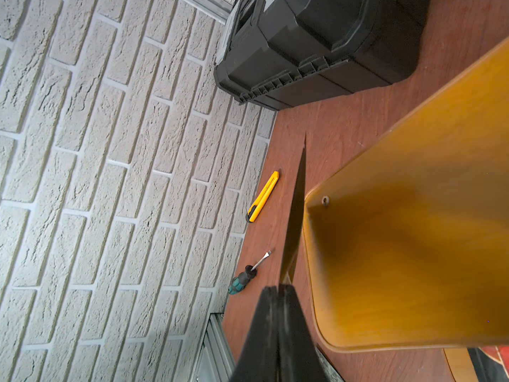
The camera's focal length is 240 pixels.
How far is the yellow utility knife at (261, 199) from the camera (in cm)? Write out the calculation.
Physical span ≈ 14.7 cm
Edge pixels: (248, 221), (278, 171)
Span in the image = sqrt((278 - 248)^2 + (221 - 171)^2) = 58 px
Distance = focal length * physical span / span in the image = 240 * 14.7 / 58 = 60.8 cm
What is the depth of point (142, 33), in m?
0.552
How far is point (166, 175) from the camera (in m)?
0.595
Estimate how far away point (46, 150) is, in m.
0.482
